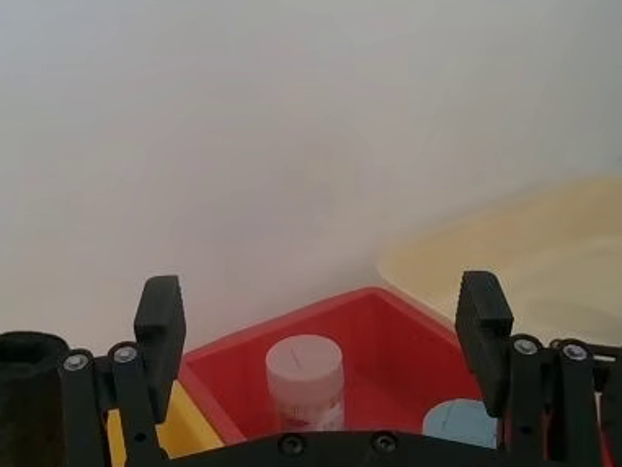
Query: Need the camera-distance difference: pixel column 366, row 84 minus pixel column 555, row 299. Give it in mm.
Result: -90mm.
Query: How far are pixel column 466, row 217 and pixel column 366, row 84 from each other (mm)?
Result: 211mm.
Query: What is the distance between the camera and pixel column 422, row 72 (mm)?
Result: 612mm.
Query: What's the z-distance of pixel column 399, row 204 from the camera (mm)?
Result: 646mm.
